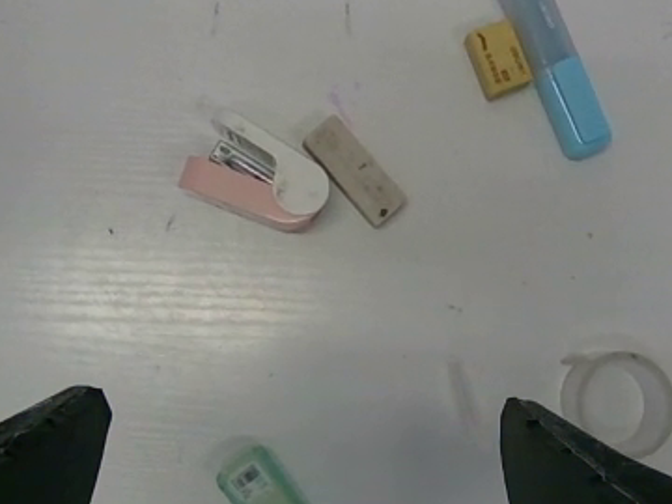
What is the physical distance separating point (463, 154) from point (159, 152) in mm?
148

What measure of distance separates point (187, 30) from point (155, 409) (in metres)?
0.183

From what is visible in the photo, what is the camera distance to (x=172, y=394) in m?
0.342

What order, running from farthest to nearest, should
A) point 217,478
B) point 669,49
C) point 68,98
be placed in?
point 669,49
point 68,98
point 217,478

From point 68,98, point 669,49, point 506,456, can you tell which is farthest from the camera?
point 669,49

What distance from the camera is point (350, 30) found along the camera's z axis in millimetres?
372

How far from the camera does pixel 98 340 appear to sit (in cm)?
34.3

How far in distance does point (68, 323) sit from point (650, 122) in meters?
0.303

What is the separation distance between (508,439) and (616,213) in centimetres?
25.8

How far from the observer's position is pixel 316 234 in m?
0.357

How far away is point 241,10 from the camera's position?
36.9 centimetres

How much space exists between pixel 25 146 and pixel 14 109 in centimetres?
1.9

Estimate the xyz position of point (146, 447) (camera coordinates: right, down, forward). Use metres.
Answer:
(-0.090, 0.092, 0.338)

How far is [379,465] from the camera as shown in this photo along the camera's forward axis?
0.345 metres

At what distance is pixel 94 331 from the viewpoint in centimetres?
34.4

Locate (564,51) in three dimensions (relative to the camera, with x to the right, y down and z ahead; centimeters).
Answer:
(11.0, -9.6, 36.4)

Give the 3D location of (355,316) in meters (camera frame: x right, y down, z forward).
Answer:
(0.009, 0.032, 0.353)

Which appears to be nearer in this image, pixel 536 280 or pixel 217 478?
pixel 217 478

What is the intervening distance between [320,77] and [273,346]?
5.23 inches

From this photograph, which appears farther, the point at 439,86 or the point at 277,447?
the point at 439,86

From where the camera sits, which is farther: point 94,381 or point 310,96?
point 310,96

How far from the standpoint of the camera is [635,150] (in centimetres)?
37.4

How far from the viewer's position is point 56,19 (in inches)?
14.25
